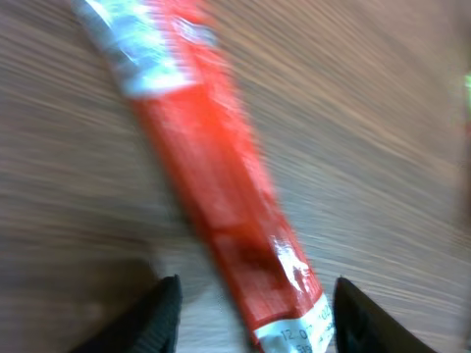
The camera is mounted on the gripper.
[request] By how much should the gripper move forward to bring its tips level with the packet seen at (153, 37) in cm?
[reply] Approximately 1.9 centimetres
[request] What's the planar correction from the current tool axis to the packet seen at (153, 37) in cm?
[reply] 2.7 centimetres left, 7.0 centimetres up
